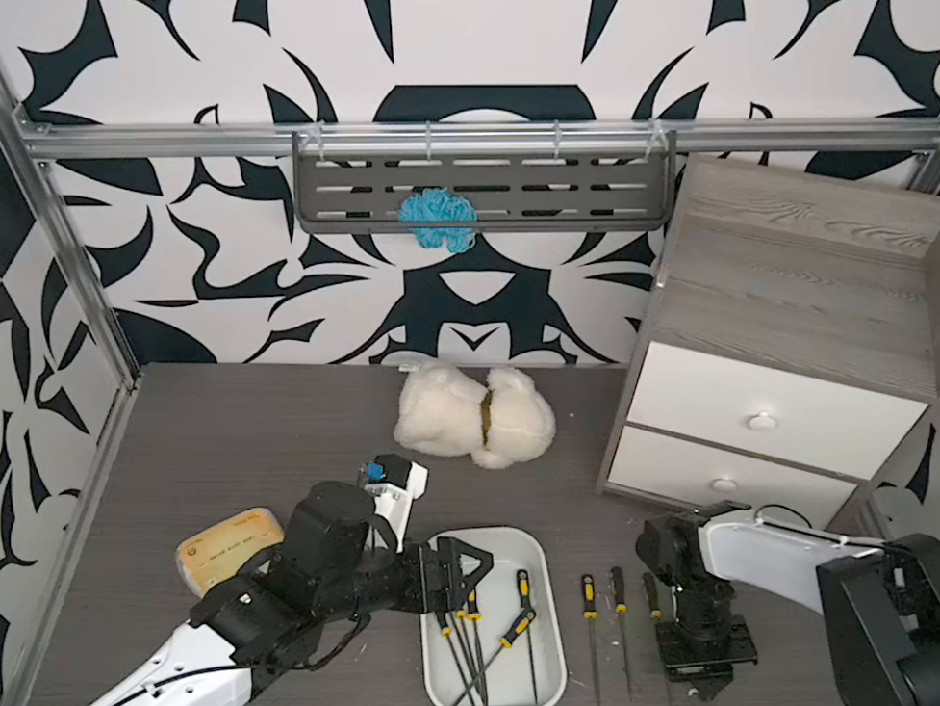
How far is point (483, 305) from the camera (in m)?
1.175
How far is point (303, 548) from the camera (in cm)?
57.6
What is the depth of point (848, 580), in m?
0.512
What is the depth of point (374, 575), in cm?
64.5
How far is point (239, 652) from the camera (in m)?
0.526
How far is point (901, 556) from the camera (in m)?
0.547
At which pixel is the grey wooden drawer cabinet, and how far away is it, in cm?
(798, 337), 82.3 cm
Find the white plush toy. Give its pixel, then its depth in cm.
(501, 421), 105.0 cm
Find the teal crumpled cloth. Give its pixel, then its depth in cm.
(436, 217), 92.5 cm
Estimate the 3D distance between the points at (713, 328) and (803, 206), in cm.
23.9
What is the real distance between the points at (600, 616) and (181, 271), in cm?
79.7
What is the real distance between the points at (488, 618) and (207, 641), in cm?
48.0
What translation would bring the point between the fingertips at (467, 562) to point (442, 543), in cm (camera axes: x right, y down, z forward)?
-2.5, -3.0, -8.0
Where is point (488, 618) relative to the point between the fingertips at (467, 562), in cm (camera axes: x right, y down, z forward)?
3.3, 10.4, 18.7
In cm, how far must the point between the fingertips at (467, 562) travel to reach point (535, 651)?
23.0
